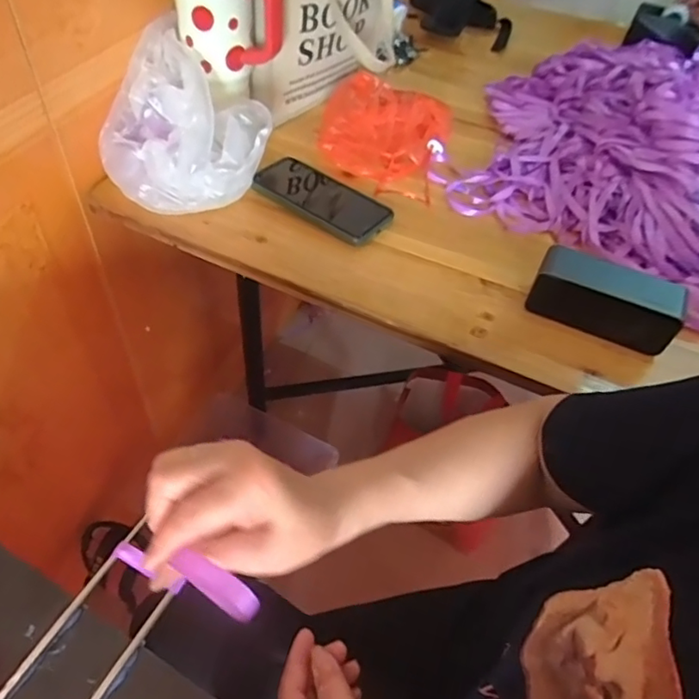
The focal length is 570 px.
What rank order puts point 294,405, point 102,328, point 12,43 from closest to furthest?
1. point 12,43
2. point 102,328
3. point 294,405

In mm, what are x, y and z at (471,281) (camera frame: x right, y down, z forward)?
(127, -72, 608)

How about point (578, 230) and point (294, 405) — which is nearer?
point (578, 230)

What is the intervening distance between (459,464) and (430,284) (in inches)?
9.43

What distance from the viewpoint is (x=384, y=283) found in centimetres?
59.3

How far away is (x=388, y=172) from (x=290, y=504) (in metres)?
0.507

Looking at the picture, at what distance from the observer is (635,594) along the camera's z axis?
11.45 inches

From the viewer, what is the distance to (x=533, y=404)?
456 millimetres

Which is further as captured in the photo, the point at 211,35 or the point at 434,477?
the point at 211,35

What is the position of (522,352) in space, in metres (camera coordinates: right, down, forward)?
(0.165, 0.003, 0.556)

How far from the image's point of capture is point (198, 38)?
636 mm

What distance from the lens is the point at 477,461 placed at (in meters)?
0.412

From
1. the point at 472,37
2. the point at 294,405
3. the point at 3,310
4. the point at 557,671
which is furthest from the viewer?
the point at 294,405

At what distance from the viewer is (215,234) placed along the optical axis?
0.622 m

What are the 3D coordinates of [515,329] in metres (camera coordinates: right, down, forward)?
(0.163, -0.020, 0.573)

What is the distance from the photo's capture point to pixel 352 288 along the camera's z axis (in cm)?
58.5

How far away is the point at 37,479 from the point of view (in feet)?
2.614

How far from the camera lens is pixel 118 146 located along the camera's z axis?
0.630 metres

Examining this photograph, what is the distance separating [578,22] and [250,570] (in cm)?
114.2

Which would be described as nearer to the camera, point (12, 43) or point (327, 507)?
point (327, 507)

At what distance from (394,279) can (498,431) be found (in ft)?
0.738

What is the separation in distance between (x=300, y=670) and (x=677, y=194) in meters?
0.616

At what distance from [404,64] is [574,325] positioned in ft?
1.877
